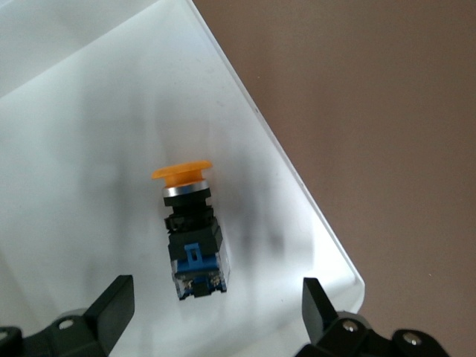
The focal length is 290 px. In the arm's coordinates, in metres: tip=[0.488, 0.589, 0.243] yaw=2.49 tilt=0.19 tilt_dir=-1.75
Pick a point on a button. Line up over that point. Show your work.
Button: pixel (191, 231)
Going straight down, the gripper lands at: (223, 278)
Offset right in the picture: about -0.018 m
Offset up in the picture: about 0.029 m
Picture right, in the arm's axes = (cos(yaw), sin(yaw)) = (cos(2.49), sin(2.49)) = (-0.795, 0.606)
Picture up, in the arm's axes = (-sin(yaw), cos(yaw)) = (-0.606, -0.795)
Move = offset right * picture right + offset up * picture up = -0.018 * (-0.795, 0.606) + 0.029 * (-0.606, -0.795) = (-0.003, -0.034) m
New position = tip + move = (0.488, 0.589) + (-0.003, -0.034) = (0.485, 0.555) m
Length of the move = sqrt((-0.003)^2 + (-0.034)^2) = 0.034 m
Lined up before the move (within 0.02 m)? 0.034 >= 0.02, so no
